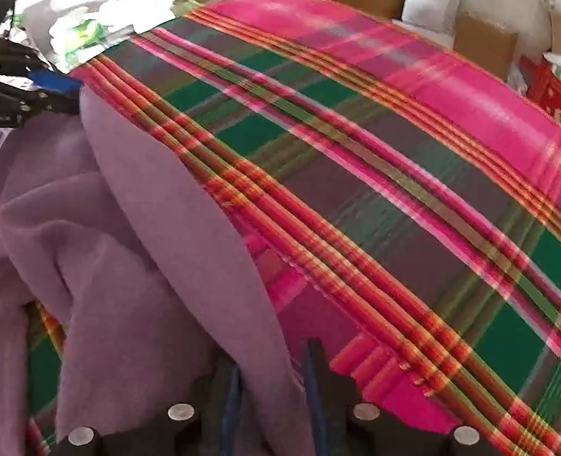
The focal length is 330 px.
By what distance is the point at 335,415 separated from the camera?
2.96 inches

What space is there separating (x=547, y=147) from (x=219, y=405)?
0.308 meters

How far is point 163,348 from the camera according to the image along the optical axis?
0.117m

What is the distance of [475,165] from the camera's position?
0.658ft

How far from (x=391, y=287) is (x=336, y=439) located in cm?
10.0

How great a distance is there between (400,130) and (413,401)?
17.4 centimetres

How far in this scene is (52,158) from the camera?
0.213m

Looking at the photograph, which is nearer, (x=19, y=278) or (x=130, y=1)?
(x=19, y=278)

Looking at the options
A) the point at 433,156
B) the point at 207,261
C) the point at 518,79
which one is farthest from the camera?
the point at 518,79

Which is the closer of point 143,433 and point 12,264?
point 143,433

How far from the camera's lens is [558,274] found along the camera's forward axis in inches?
6.03

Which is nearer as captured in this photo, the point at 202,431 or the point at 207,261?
the point at 202,431

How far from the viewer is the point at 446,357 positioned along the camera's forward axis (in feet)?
0.441

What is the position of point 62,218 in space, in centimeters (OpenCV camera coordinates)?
(-11.2, -0.7, 14.6)

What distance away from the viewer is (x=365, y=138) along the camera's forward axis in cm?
21.3

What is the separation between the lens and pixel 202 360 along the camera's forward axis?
0.118 m

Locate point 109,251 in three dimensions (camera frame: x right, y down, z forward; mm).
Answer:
(-76, 9, 135)

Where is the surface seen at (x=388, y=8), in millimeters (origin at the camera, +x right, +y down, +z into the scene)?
(381, -787, 948)

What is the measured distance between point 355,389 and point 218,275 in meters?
0.073

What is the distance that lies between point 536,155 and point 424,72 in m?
0.126

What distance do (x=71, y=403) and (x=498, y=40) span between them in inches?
44.05

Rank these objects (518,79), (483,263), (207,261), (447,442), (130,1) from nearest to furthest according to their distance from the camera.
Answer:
(447,442), (207,261), (483,263), (130,1), (518,79)

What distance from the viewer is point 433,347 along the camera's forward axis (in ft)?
0.451
